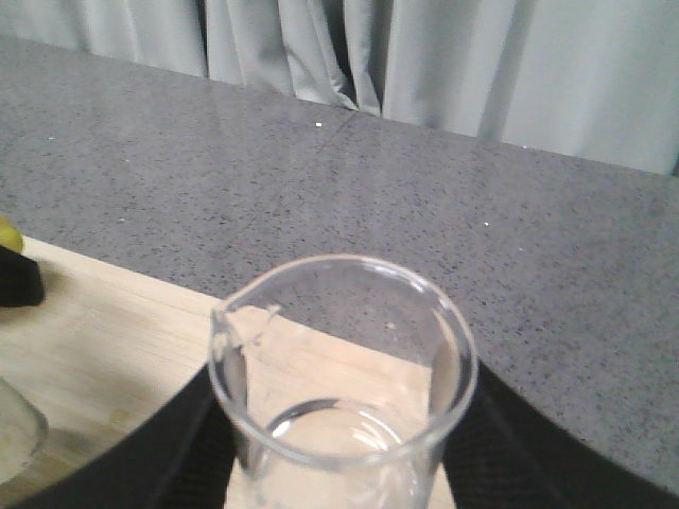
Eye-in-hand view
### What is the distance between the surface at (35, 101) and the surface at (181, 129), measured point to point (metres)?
approximately 0.18m

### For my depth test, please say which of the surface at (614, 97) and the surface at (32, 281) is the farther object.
the surface at (614, 97)

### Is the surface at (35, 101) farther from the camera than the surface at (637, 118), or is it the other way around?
the surface at (35, 101)

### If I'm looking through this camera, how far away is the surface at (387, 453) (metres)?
approximately 0.09m

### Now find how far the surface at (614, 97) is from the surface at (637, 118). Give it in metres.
approximately 0.03m

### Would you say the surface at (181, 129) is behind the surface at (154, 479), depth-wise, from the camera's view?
yes

